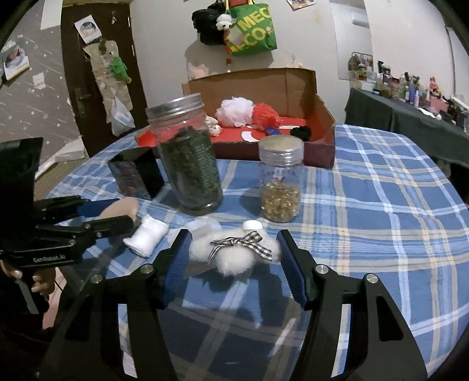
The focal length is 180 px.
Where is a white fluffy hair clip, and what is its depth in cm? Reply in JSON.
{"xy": [235, 250], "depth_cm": 10.0}
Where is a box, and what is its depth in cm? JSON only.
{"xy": [134, 168], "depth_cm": 21.3}
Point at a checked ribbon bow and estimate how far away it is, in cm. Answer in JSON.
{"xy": [249, 241], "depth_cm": 10.4}
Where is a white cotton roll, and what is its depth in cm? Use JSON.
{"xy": [152, 230], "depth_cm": 17.1}
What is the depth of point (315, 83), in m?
0.353
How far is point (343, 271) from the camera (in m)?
0.118
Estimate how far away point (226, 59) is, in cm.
113.5
